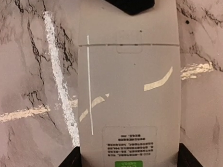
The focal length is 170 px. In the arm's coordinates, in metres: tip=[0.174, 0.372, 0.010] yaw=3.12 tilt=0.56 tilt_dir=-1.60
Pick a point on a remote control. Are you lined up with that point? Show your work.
Remote control: pixel (129, 96)
Spot straight below the gripper: (129, 153)
Error right in the picture ~ 0.000 m
Error up in the picture ~ 0.037 m
Picture right, in the arm's axes = (cos(yaw), sin(yaw)) = (cos(3.12), sin(3.12)) = (-1.000, 0.022)
Picture up, in the arm's axes = (-sin(yaw), cos(yaw)) = (-0.022, -1.000)
Move = error right * picture right + error up * picture up = 0.000 * (-1.000, 0.022) + 0.037 * (-0.022, -1.000) = (-0.001, -0.037) m
Target = tip + move = (0.174, 0.372) + (-0.001, -0.037) = (0.173, 0.335) m
Length of the move = sqrt((-0.001)**2 + (-0.037)**2) = 0.037 m
Lined up (within 0.02 m)? 0.037 >= 0.02, so no
